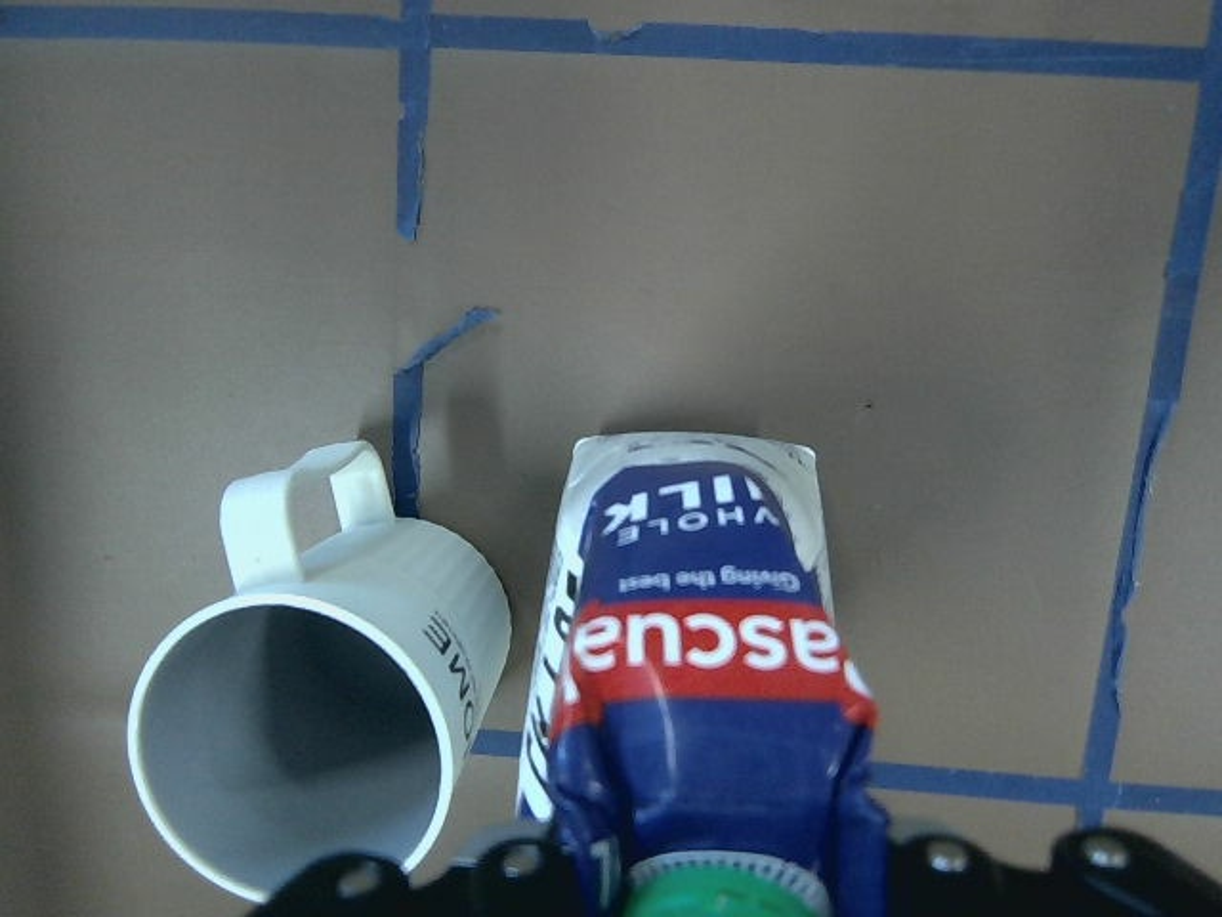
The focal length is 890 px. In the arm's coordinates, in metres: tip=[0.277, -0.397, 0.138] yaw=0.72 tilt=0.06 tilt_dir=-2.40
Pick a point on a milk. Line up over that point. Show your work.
Milk: pixel (699, 648)
Going straight down, the gripper lands at: (680, 778)
Error right in the image ≈ 0.003 m
Error up in the image ≈ 0.028 m
Image right, in the arm's axes = (cos(yaw), sin(yaw)) = (cos(0.72), sin(0.72)) = (0.752, 0.659)
Image up, in the arm's axes = (-sin(yaw), cos(yaw)) = (-0.659, 0.752)
Move = error right × image right + error up × image up = 0.003 × (0.752, 0.659) + 0.028 × (-0.659, 0.752) = (-0.016, 0.023) m
New position = tip + move = (0.277, -0.397) + (-0.016, 0.023) = (0.261, -0.374) m
Length of the move = √((-0.016)² + 0.023²) = 0.028 m
Lined up before moving (within 0.02 m)? 0.028 ≥ 0.02, so no
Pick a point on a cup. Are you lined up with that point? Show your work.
Cup: pixel (314, 738)
Going straight down, the gripper lands at: (680, 778)
Error right in the image ≈ -0.116 m
Error up in the image ≈ -0.043 m (as if seen from straight overhead; perspective puts the point's pixel above the landing spot)
Image right, in the arm's axes = (cos(yaw), sin(yaw)) = (cos(0.72), sin(0.72)) = (0.752, 0.659)
Image up, in the arm's axes = (-sin(yaw), cos(yaw)) = (-0.659, 0.752)
Move = error right × image right + error up × image up = -0.116 × (0.752, 0.659) + (-0.043) × (-0.659, 0.752) = (-0.059, -0.109) m
New position = tip + move = (0.277, -0.397) + (-0.059, -0.109) = (0.218, -0.506) m
Length of the move = √((-0.059)² + (-0.109)²) = 0.124 m
Lined up (within 0.02 m)? 0.124 ≥ 0.02, so no
